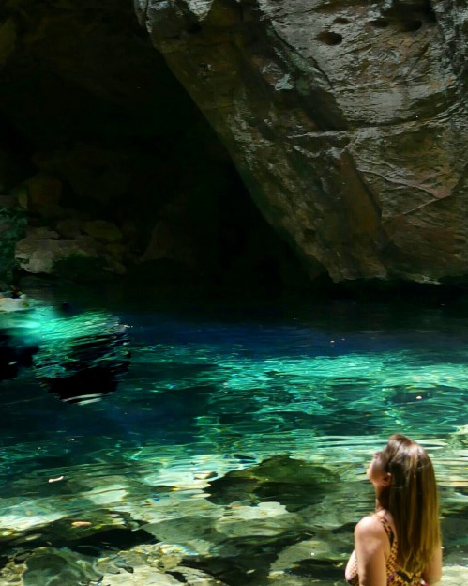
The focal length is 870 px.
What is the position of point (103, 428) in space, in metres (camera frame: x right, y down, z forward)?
(-0.97, 1.01, 6.47)

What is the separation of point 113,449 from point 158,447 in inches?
12.1

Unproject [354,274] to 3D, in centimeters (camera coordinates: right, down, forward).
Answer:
(162, -25, 1181)

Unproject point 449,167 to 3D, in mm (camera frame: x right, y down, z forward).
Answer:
(2497, -1451, 10155)

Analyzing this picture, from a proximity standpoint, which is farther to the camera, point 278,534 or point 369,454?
point 369,454

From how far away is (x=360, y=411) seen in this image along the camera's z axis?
6619 millimetres

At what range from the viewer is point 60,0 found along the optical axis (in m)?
15.5

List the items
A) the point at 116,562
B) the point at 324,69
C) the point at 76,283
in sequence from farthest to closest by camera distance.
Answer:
the point at 76,283 → the point at 324,69 → the point at 116,562

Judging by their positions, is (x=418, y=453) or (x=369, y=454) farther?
(x=369, y=454)

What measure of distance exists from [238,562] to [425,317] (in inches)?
300

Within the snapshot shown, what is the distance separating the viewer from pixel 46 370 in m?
8.67

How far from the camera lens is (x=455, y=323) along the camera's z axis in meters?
10.6

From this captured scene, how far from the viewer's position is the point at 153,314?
40.0 feet

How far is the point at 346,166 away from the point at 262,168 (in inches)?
59.9

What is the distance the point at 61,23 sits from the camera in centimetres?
1629

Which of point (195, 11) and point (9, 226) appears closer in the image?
point (195, 11)

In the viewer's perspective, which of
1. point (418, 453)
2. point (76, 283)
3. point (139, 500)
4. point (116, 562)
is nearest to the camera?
point (418, 453)

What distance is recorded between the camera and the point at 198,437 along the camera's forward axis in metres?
6.17

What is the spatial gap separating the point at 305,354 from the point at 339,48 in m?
3.75

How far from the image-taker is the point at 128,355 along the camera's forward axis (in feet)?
30.2

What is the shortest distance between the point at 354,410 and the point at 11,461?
258 cm

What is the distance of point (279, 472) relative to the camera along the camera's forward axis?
5.26 m

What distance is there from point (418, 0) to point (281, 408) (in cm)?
543
